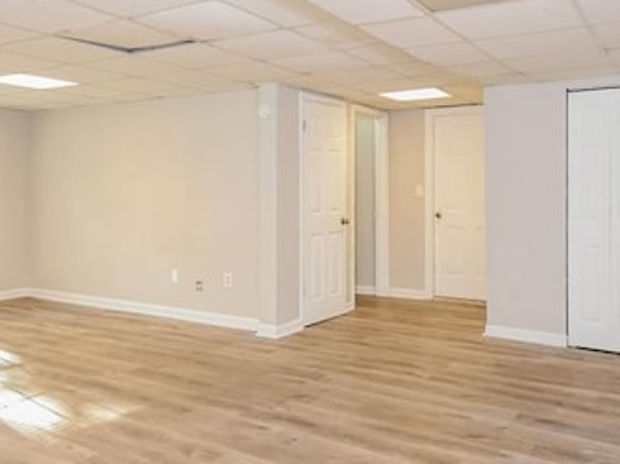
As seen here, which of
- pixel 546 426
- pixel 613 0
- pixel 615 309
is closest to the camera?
pixel 613 0

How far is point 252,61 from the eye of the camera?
4841 millimetres

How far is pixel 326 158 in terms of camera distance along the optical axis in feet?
21.8

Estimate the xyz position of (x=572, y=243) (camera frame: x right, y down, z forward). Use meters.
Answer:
(2.30, 0.09, 5.60)

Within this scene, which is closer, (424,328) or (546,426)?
(546,426)

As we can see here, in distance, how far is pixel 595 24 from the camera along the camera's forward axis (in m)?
3.65

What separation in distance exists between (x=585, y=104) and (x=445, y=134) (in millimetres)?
2548

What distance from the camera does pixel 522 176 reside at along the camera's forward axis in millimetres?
5794

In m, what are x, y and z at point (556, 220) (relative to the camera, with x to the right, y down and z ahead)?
(2.18, -0.11, 5.67)

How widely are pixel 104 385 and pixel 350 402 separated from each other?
1748mm

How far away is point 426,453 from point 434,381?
4.27 ft

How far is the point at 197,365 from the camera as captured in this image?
5011mm

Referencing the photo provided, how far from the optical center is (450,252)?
7990 mm

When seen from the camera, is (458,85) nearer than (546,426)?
No

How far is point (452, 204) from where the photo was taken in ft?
26.1

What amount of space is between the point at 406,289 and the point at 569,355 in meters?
2.99

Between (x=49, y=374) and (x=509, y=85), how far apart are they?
15.1 ft

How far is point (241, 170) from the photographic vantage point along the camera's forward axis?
20.7ft

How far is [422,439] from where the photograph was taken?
11.7ft

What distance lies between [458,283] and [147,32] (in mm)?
5324

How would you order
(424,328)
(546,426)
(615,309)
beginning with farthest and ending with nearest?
1. (424,328)
2. (615,309)
3. (546,426)

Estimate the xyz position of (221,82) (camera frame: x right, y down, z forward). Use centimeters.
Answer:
(-83, -141, 578)

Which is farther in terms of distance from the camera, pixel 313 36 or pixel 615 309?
pixel 615 309
